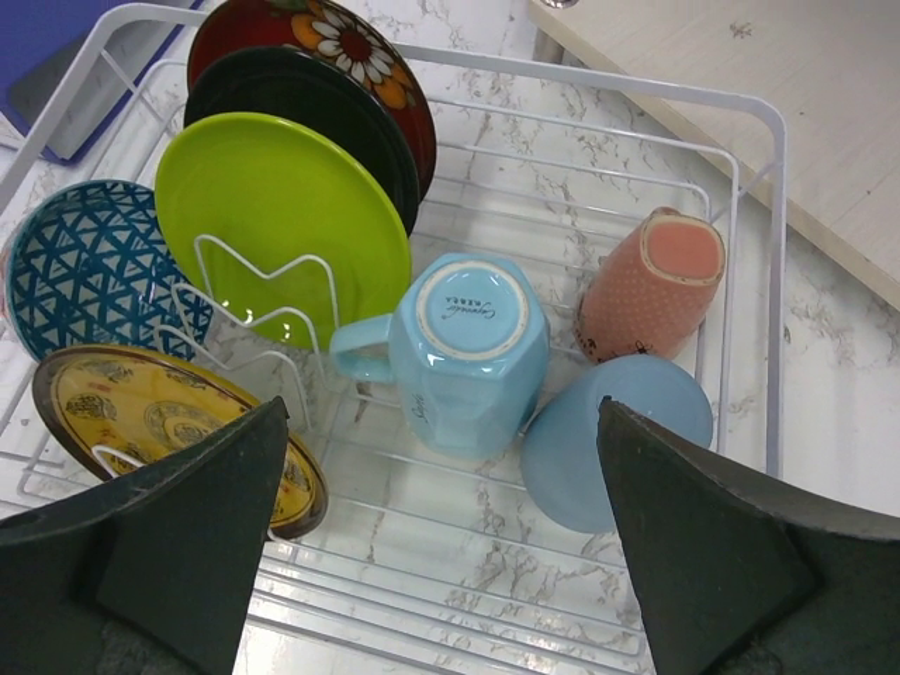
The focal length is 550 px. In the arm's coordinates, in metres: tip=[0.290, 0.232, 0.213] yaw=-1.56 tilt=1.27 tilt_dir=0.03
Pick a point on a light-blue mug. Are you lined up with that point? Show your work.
Light-blue mug: at (467, 336)
Going straight down, the gripper lands at: (458, 503)
Offset right in the image ≈ 0.009 m
Offset up in the image ≈ 0.052 m
Image right, in the arm's axes = (cos(yaw), sin(yaw)) = (cos(-1.56), sin(-1.56)) = (0.011, -1.000)
Image up, in the arm's axes = (-sin(yaw), cos(yaw)) = (1.000, 0.011)
Move = offset right · image right + offset up · image up = 0.009 · (0.011, -1.000) + 0.052 · (1.000, 0.011) = (0.052, -0.008) m
Goal = tip + move = (0.290, 0.232) + (0.052, -0.008) = (0.342, 0.224) m
Length of the move = √(0.052² + (-0.008)²) = 0.053 m
Lined up (within 0.02 m)? 0.053 ≥ 0.02, so no
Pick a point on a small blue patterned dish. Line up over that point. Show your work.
Small blue patterned dish: at (92, 273)
Going straight down, the gripper lands at: (458, 503)
Offset right in the image ≈ -0.192 m
Offset up in the image ≈ 0.109 m
Image right, in the arm's axes = (cos(yaw), sin(yaw)) = (cos(-1.56), sin(-1.56)) = (0.011, -1.000)
Image up, in the arm's axes = (-sin(yaw), cos(yaw)) = (1.000, 0.011)
Move = offset right · image right + offset up · image up = -0.192 · (0.011, -1.000) + 0.109 · (1.000, 0.011) = (0.107, 0.193) m
Goal = tip + move = (0.290, 0.232) + (0.107, 0.193) = (0.397, 0.425) m
Length of the move = √(0.107² + 0.193²) = 0.221 m
Lined up before moving (within 0.02 m)? 0.221 ≥ 0.02, so no
